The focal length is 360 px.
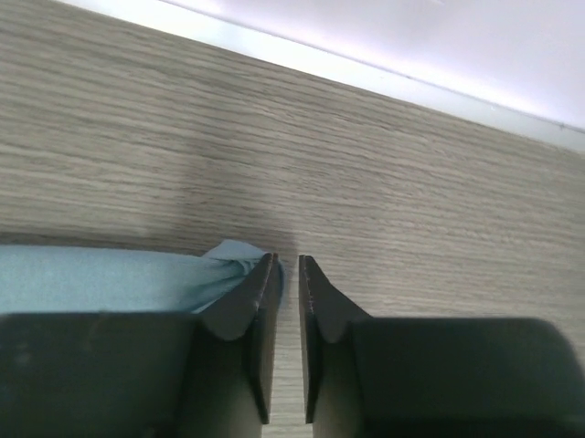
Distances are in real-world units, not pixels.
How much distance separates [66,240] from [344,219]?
118mm

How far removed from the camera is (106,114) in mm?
140

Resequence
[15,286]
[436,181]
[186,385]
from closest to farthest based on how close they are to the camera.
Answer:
[186,385] → [15,286] → [436,181]

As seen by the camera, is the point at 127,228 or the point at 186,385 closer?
the point at 186,385

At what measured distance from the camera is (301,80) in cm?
16.1

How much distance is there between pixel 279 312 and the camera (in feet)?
0.54

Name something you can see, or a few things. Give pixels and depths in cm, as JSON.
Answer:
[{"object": "grey-blue cloth", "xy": [229, 260], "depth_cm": 15.3}]

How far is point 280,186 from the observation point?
0.529 feet

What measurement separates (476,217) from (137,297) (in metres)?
0.17

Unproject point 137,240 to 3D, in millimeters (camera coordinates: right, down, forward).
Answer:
(-64, 9, 145)

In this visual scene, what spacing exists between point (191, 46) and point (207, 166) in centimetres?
5.0

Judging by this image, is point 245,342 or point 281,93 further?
point 281,93

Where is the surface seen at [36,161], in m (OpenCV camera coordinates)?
(-0.097, -0.021, 0.134)

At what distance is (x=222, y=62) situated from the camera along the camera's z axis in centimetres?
15.1

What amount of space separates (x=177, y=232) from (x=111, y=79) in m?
0.07

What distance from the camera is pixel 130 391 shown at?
30 millimetres

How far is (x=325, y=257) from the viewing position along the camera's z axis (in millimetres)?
169

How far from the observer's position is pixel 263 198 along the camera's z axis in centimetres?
15.9
